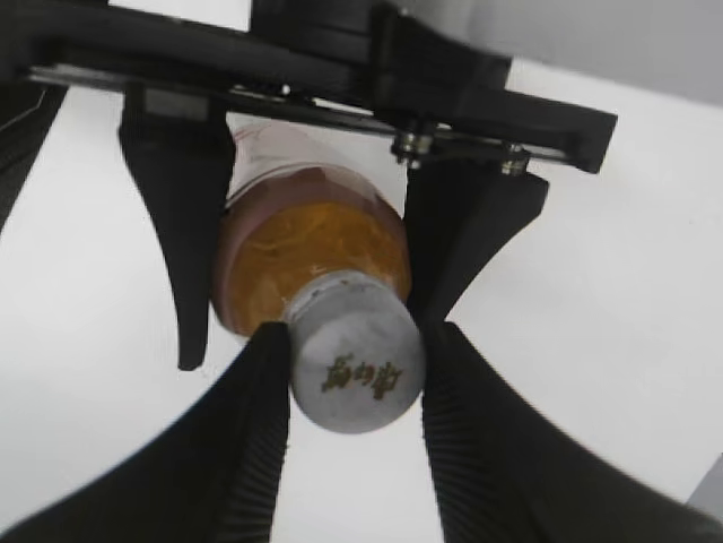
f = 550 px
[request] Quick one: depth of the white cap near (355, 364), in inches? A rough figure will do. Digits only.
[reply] 4
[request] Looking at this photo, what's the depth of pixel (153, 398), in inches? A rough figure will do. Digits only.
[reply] 13
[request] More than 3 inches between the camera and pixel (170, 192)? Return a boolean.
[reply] true
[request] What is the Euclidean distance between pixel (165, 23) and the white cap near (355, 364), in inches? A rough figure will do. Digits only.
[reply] 3
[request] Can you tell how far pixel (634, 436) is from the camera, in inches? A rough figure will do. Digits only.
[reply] 16
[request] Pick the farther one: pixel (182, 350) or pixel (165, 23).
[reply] pixel (182, 350)
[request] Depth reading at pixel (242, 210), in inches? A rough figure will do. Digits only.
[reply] 6
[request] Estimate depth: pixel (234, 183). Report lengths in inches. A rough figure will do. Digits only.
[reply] 7
